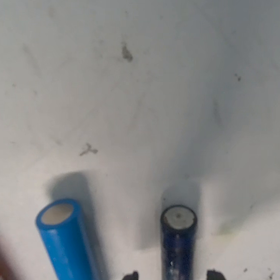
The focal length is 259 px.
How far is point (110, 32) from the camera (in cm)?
7.1
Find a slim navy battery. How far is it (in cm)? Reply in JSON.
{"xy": [177, 261], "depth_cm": 9.4}
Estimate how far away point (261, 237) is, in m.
0.109
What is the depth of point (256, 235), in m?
0.108
